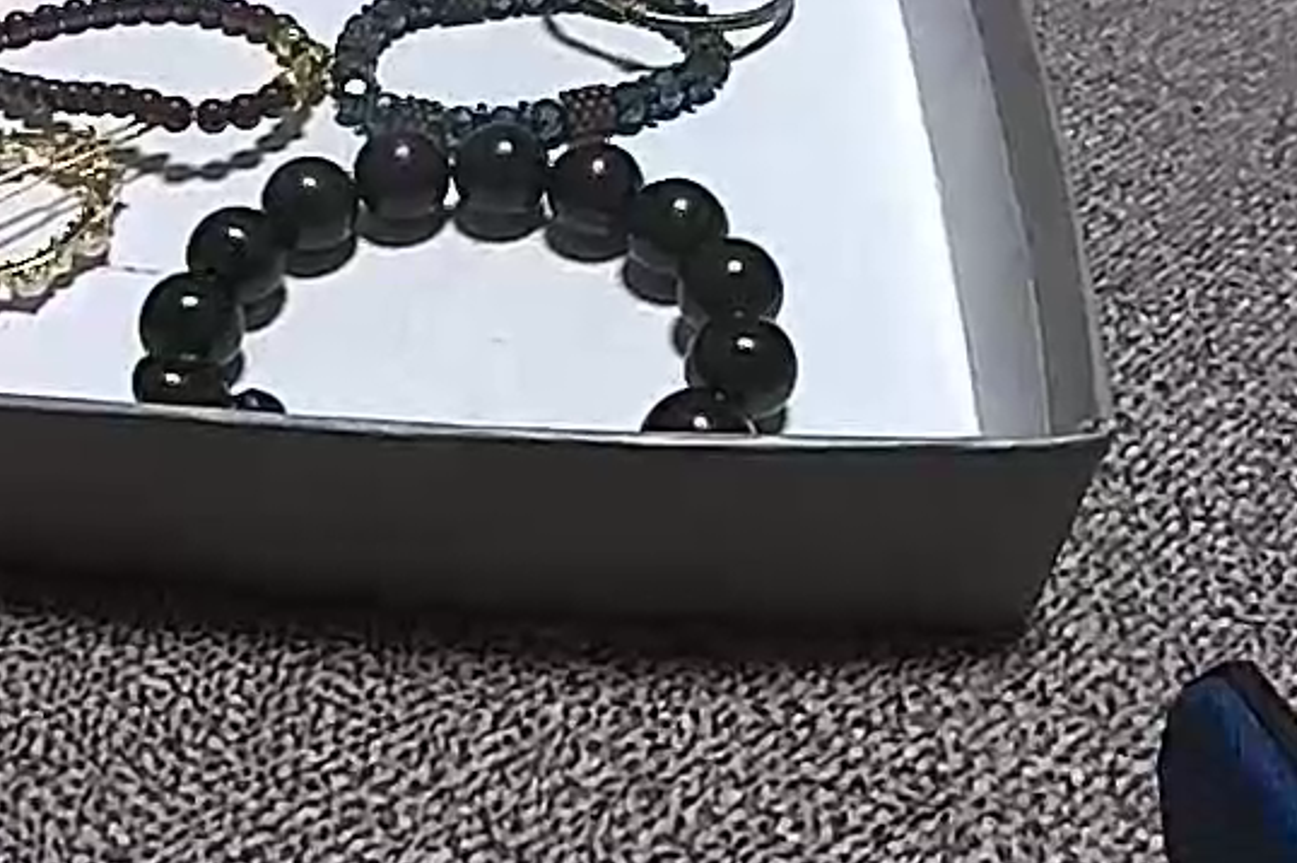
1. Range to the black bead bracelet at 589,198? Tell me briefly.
The depth of the black bead bracelet at 589,198 is 21.5 cm.
